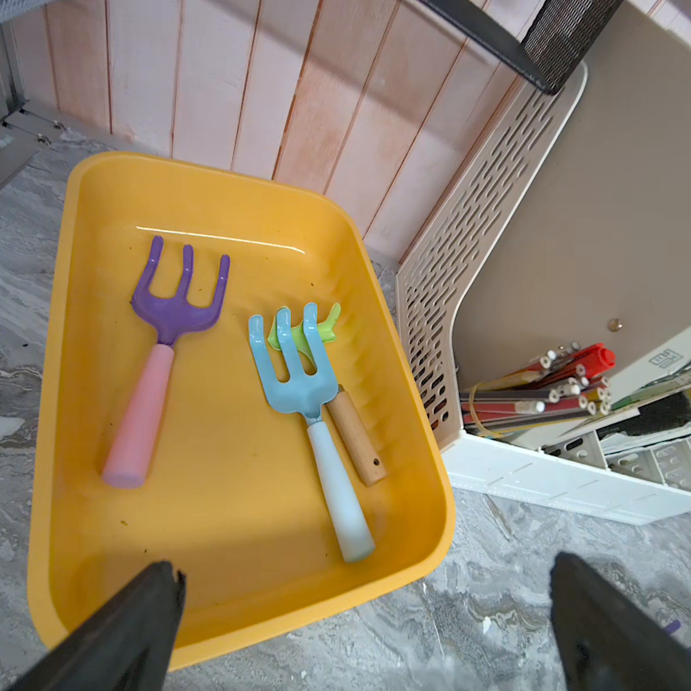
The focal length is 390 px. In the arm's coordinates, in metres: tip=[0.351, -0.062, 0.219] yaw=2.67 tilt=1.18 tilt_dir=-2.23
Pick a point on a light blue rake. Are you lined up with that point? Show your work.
Light blue rake: pixel (298, 388)
Where the gripper would land if lowered straight down: (250, 627)
Gap right in the image ≈ 0.021 m
Gap up in the image ≈ 0.167 m
Image right, in the arm's axes = (cos(yaw), sin(yaw)) = (cos(2.67), sin(2.67)) = (-0.891, 0.454)
Image up, in the arm's axes = (-sin(yaw), cos(yaw)) = (-0.454, -0.891)
Move = gap right · image right + gap up · image up = 0.021 · (-0.891, 0.454) + 0.167 · (-0.454, -0.891) = (-0.095, -0.139) m
Goal = tip + move = (0.351, -0.062) + (-0.095, -0.139) = (0.256, -0.201) m
Distance to move = √((-0.095)² + (-0.139)²) = 0.168 m
Lined up (within 0.02 m)? 0.168 ≥ 0.02, so no
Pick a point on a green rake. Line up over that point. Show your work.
Green rake: pixel (333, 316)
Where the gripper would land if lowered straight down: (250, 627)
Gap right in the image ≈ 0.044 m
Gap up in the image ≈ 0.245 m
Image right, in the arm's axes = (cos(yaw), sin(yaw)) = (cos(2.67), sin(2.67)) = (-0.891, 0.454)
Image up, in the arm's axes = (-sin(yaw), cos(yaw)) = (-0.454, -0.891)
Move = gap right · image right + gap up · image up = 0.044 · (-0.891, 0.454) + 0.245 · (-0.454, -0.891) = (-0.150, -0.198) m
Goal = tip + move = (0.351, -0.062) + (-0.150, -0.198) = (0.201, -0.260) m
Distance to move = √((-0.150)² + (-0.198)²) = 0.248 m
Already lined up (within 0.02 m)? 0.248 ≥ 0.02, so no
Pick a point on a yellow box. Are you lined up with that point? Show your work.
Yellow box: pixel (226, 508)
Where the gripper would land if lowered straight down: (250, 627)
Gap right in the image ≈ -0.018 m
Gap up in the image ≈ 0.072 m
Image right, in the arm's axes = (cos(yaw), sin(yaw)) = (cos(2.67), sin(2.67)) = (-0.891, 0.454)
Image up, in the arm's axes = (-sin(yaw), cos(yaw)) = (-0.454, -0.891)
Move = gap right · image right + gap up · image up = -0.018 · (-0.891, 0.454) + 0.072 · (-0.454, -0.891) = (-0.017, -0.072) m
Goal = tip + move = (0.351, -0.062) + (-0.017, -0.072) = (0.334, -0.134) m
Distance to move = √((-0.017)² + (-0.072)²) = 0.074 m
Lined up (within 0.02 m)? 0.074 ≥ 0.02, so no
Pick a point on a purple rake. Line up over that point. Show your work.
Purple rake: pixel (174, 306)
Where the gripper would land if lowered straight down: (250, 627)
Gap right in the image ≈ -0.094 m
Gap up in the image ≈ 0.218 m
Image right, in the arm's axes = (cos(yaw), sin(yaw)) = (cos(2.67), sin(2.67)) = (-0.891, 0.454)
Image up, in the arm's axes = (-sin(yaw), cos(yaw)) = (-0.454, -0.891)
Move = gap right · image right + gap up · image up = -0.094 · (-0.891, 0.454) + 0.218 · (-0.454, -0.891) = (-0.015, -0.237) m
Goal = tip + move = (0.351, -0.062) + (-0.015, -0.237) = (0.336, -0.299) m
Distance to move = √((-0.015)² + (-0.237)²) = 0.237 m
Already lined up (within 0.02 m)? 0.237 ≥ 0.02, so no
